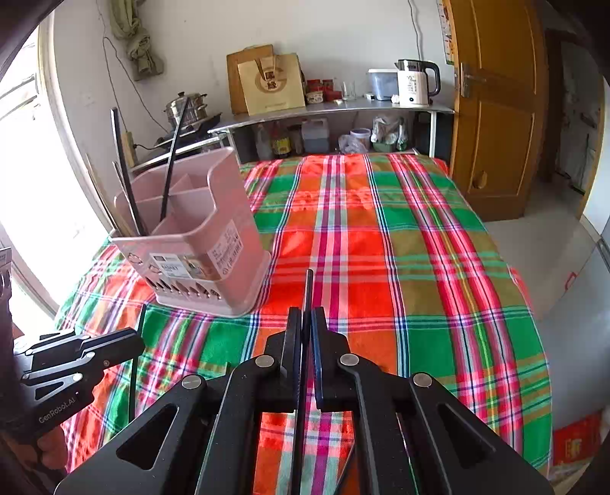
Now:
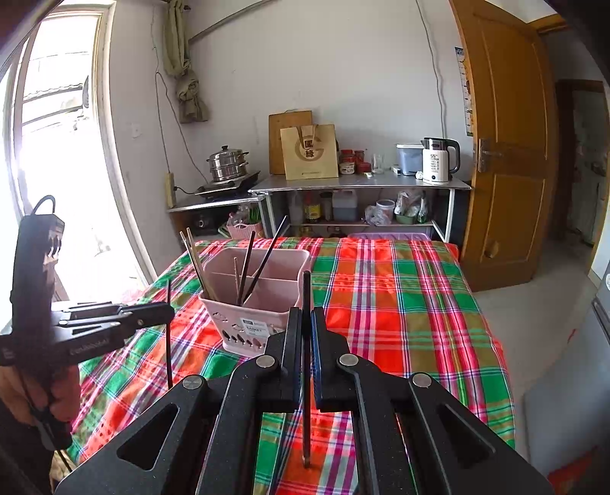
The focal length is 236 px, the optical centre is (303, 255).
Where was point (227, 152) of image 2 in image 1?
[184, 97]
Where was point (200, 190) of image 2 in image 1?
[159, 142]
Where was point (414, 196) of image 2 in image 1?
[391, 122]
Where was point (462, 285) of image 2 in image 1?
[459, 199]
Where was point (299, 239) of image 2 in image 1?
[255, 164]
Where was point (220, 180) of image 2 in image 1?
[179, 127]
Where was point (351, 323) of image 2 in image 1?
[314, 249]
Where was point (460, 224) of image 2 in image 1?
[444, 152]
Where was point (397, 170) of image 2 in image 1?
[371, 96]
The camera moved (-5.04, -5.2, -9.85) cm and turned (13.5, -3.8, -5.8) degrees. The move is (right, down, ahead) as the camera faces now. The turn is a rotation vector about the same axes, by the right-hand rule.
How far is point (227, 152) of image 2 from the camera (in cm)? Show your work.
Same point in image 1: (184, 97)
Lens distortion: too large to triangulate
Depth by eye ~ 130.8 cm
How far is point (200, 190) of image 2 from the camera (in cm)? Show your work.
Same point in image 1: (159, 142)
Lens distortion: too large to triangulate
Depth by eye ~ 131.0 cm
